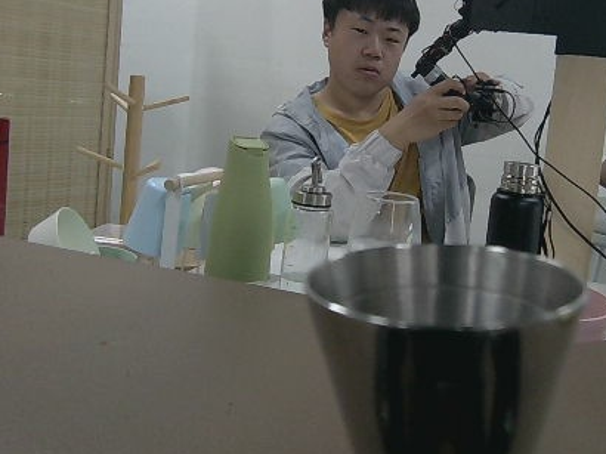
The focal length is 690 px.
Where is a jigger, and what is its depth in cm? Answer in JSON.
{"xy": [445, 340], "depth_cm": 17.6}
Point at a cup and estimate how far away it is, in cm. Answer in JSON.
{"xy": [386, 218], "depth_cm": 70.3}
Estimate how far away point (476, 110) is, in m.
1.326
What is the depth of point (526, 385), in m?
0.186
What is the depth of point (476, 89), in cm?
130.5
